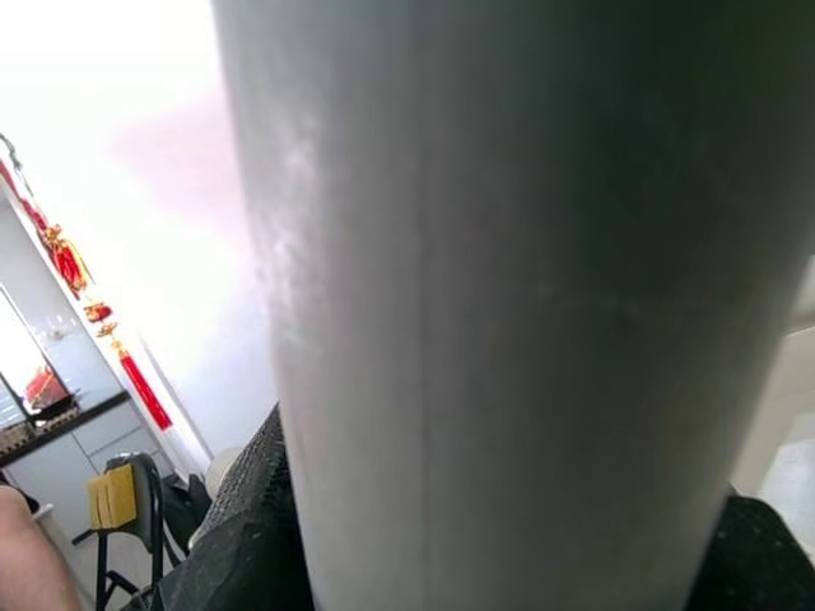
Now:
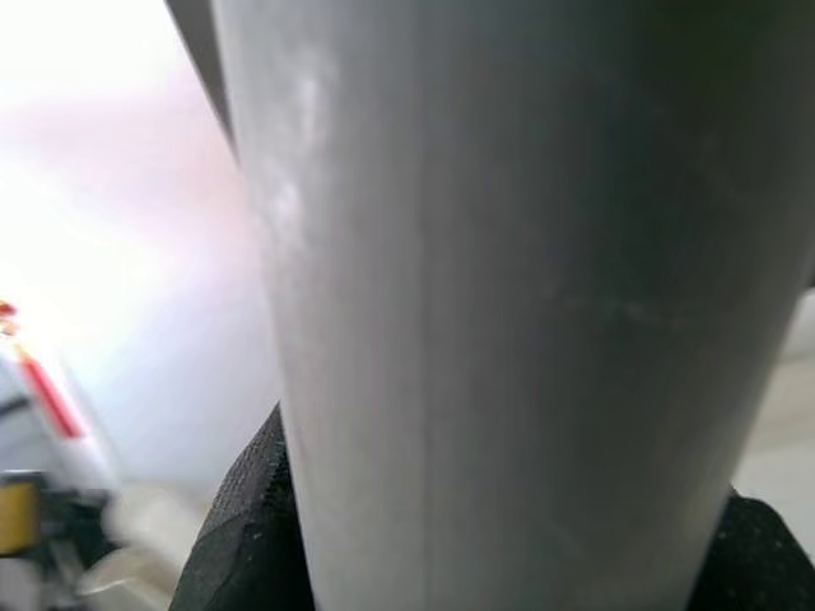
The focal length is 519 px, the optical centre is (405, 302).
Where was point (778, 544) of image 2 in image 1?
on the gripper
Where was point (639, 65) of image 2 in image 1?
on the gripper
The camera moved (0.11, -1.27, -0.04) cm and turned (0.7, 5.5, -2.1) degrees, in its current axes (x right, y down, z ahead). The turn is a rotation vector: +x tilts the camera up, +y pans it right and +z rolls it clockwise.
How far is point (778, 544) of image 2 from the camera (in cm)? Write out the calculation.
Same point in image 1: it moves with the camera, so can't triangulate
Depth ≈ 6.2 cm
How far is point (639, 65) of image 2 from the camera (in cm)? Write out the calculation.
Same point in image 1: it moves with the camera, so can't triangulate
Depth ≈ 4.2 cm
